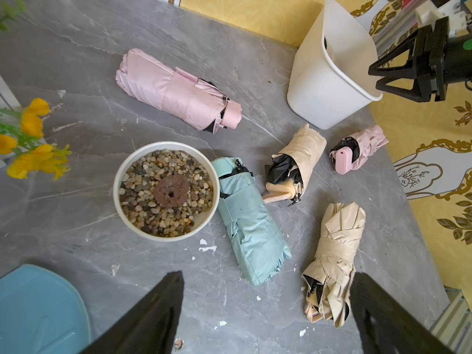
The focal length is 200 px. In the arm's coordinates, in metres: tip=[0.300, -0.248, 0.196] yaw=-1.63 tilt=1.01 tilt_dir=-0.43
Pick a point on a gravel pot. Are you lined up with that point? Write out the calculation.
Gravel pot: pixel (167, 189)
Spot straight below the gripper: (189, 276)
Offset right in the image ≈ -0.046 m
Offset up in the image ≈ 0.073 m
Image right, in the arm's axes = (cos(yaw), sin(yaw)) = (cos(-1.63), sin(-1.63)) = (-0.059, -0.998)
Image up, in the arm's axes = (-sin(yaw), cos(yaw)) = (0.998, -0.059)
Move = offset right × image right + offset up × image up = -0.046 × (-0.059, -0.998) + 0.073 × (0.998, -0.059) = (0.076, 0.042) m
New position = tip + move = (0.300, -0.248) + (0.076, 0.042) = (0.376, -0.206) m
Distance to move = √(0.076² + 0.042²) = 0.087 m
Lined up (within 0.02 m)? 0.087 ≥ 0.02, so no
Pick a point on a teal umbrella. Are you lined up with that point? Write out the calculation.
Teal umbrella: pixel (249, 227)
Spot straight below the gripper: (189, 276)
Offset right in the image ≈ 0.058 m
Offset up in the image ≈ 0.053 m
Image right, in the arm's axes = (cos(yaw), sin(yaw)) = (cos(-1.63), sin(-1.63)) = (-0.059, -0.998)
Image up, in the arm's axes = (-sin(yaw), cos(yaw)) = (0.998, -0.059)
Move = offset right × image right + offset up × image up = 0.058 × (-0.059, -0.998) + 0.053 × (0.998, -0.059) = (0.049, -0.061) m
New position = tip + move = (0.300, -0.248) + (0.049, -0.061) = (0.349, -0.309) m
Distance to move = √(0.049² + (-0.061)²) = 0.078 m
Lined up (within 0.02 m)? 0.078 ≥ 0.02, so no
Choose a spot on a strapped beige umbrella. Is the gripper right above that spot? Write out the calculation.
Strapped beige umbrella: pixel (338, 253)
Spot straight below the gripper: (189, 276)
Offset right in the image ≈ 0.211 m
Offset up in the image ≈ 0.028 m
Image right, in the arm's axes = (cos(yaw), sin(yaw)) = (cos(-1.63), sin(-1.63)) = (-0.059, -0.998)
Image up, in the arm's axes = (-sin(yaw), cos(yaw)) = (0.998, -0.059)
Move = offset right × image right + offset up × image up = 0.211 × (-0.059, -0.998) + 0.028 × (0.998, -0.059) = (0.015, -0.212) m
New position = tip + move = (0.300, -0.248) + (0.015, -0.212) = (0.315, -0.460) m
Distance to move = √(0.015² + (-0.212)²) = 0.213 m
Lined up (within 0.02 m)? 0.213 ≥ 0.02, so no
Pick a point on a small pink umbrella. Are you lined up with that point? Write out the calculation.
Small pink umbrella: pixel (356, 150)
Spot straight below the gripper: (189, 276)
Offset right in the image ≈ 0.296 m
Offset up in the image ≈ 0.221 m
Image right, in the arm's axes = (cos(yaw), sin(yaw)) = (cos(-1.63), sin(-1.63)) = (-0.059, -0.998)
Image up, in the arm's axes = (-sin(yaw), cos(yaw)) = (0.998, -0.059)
Move = offset right × image right + offset up × image up = 0.296 × (-0.059, -0.998) + 0.221 × (0.998, -0.059) = (0.203, -0.308) m
New position = tip + move = (0.300, -0.248) + (0.203, -0.308) = (0.503, -0.556) m
Distance to move = √(0.203² + (-0.308)²) = 0.369 m
Lined up (within 0.02 m)? 0.369 ≥ 0.02, so no
